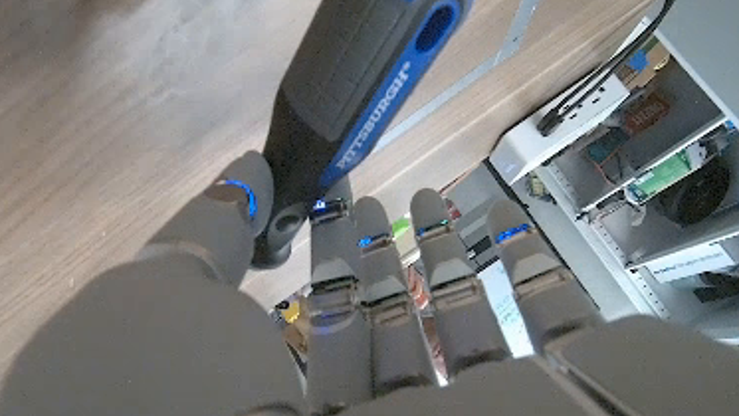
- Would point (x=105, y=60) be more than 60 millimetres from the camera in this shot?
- yep
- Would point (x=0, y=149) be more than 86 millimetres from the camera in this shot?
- yep
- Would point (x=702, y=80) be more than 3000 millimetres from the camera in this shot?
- nope
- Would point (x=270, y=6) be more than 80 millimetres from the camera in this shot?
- yep
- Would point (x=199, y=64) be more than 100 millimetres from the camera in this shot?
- yep
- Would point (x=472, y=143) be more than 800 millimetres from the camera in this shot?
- nope
